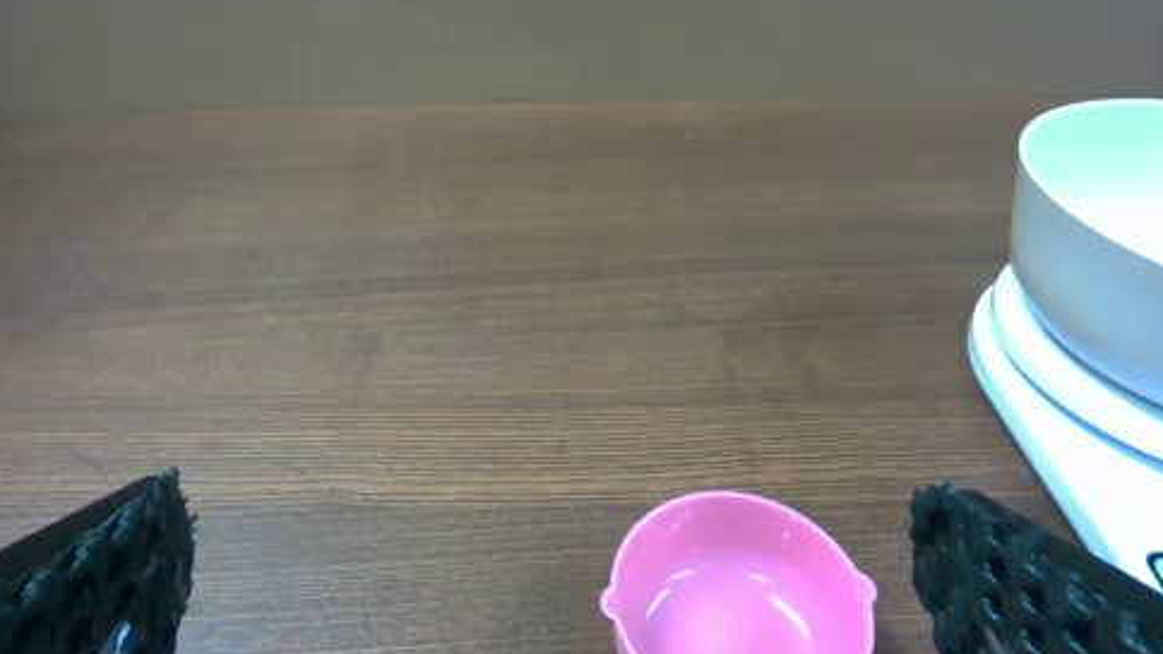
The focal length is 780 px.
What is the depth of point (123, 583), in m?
0.081
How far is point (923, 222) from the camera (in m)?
0.460
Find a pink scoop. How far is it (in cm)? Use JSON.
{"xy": [738, 597], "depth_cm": 25.4}
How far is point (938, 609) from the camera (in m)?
0.097
